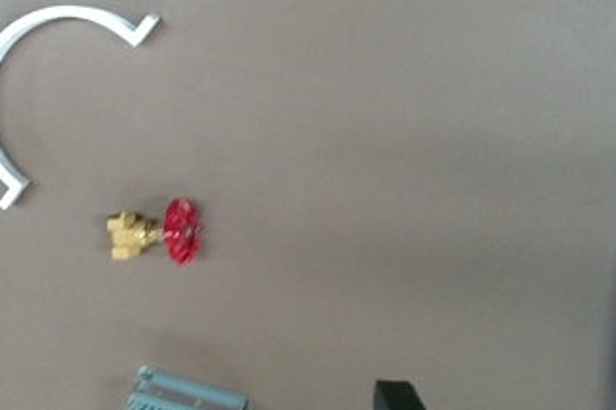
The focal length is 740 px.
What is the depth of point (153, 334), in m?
0.64
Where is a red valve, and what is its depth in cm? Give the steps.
Position in the image: (184, 227)
Endpoints: (183, 199), (183, 264)
Size in pixels = 264 - 199 = 65 px
Actual size ≈ 5.1 cm
Distance = focal length * actual size / size in pixels = 740 * 5.1 / 65 = 58.1 cm
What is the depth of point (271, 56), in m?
0.60
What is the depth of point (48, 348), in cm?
64.4
